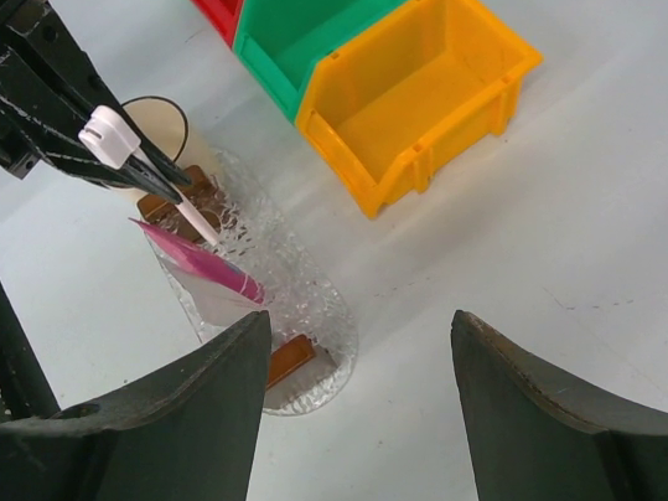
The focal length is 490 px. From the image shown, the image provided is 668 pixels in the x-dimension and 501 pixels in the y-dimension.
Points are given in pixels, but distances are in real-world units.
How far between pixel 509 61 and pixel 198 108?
31.7 cm

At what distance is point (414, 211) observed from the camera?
43.1 cm

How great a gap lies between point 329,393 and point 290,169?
0.706 ft

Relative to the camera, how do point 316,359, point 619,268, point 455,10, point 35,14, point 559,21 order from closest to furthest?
1. point 35,14
2. point 316,359
3. point 619,268
4. point 455,10
5. point 559,21

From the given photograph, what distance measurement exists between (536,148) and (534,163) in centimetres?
1.5

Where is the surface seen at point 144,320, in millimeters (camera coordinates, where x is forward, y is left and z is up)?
(452, 173, -64)

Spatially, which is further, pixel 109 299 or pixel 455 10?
pixel 109 299

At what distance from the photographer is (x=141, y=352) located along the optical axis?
17.35 inches

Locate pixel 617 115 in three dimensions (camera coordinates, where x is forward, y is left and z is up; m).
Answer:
(0.419, -0.254, 0.120)

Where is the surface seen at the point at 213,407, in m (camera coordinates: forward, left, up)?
(0.094, 0.023, -0.030)

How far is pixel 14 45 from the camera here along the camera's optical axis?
25.3cm

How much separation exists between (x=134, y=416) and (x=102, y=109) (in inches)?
9.24

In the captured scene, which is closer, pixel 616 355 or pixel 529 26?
pixel 616 355

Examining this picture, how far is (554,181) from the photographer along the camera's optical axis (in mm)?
411

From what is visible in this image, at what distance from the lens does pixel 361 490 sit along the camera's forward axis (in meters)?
0.36

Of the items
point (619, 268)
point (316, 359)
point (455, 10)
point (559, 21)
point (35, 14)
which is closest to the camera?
point (35, 14)

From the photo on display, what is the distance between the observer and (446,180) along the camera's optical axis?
43.4cm

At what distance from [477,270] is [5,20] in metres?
0.34

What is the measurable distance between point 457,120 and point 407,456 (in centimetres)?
25.8

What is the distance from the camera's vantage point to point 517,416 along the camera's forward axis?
3.33 inches

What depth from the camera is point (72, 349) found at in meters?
0.46

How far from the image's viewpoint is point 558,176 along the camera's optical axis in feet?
1.35
